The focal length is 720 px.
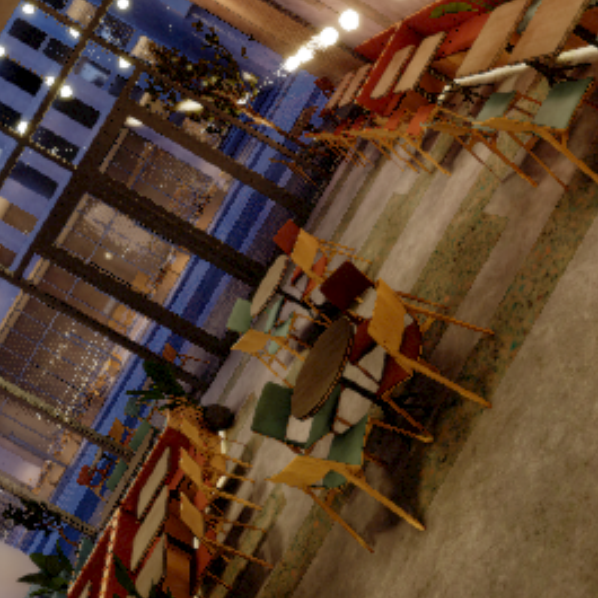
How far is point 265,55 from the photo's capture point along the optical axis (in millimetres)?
35042

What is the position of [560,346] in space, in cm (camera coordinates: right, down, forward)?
(142, 21, 430)

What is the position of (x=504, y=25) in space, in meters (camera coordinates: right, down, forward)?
(1.51, -2.04, 5.22)

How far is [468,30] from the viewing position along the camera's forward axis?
724 centimetres

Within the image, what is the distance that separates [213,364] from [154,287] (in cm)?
2081

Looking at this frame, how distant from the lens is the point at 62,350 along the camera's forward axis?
143 feet

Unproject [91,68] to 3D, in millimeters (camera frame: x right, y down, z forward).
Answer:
(-19245, -21326, 62436)

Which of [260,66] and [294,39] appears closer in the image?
[294,39]

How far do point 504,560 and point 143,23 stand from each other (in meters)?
45.6

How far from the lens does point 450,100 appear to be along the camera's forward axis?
8.19 metres

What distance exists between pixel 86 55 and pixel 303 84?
36.2m

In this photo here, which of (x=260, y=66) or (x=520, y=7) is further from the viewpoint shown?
(x=260, y=66)

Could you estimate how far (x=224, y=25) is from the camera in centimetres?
3437

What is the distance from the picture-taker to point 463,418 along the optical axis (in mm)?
4867

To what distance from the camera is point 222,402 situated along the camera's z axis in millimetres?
10852

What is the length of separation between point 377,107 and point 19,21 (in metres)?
56.2

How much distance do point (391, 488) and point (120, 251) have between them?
129ft

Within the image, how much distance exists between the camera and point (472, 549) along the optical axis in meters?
4.21

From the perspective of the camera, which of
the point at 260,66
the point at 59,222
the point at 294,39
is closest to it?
the point at 59,222

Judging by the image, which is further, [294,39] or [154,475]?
[294,39]

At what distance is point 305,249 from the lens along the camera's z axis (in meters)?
7.56

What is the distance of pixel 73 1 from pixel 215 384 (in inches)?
2094

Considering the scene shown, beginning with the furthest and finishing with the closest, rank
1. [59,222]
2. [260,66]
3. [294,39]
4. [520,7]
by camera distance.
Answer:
1. [260,66]
2. [294,39]
3. [59,222]
4. [520,7]
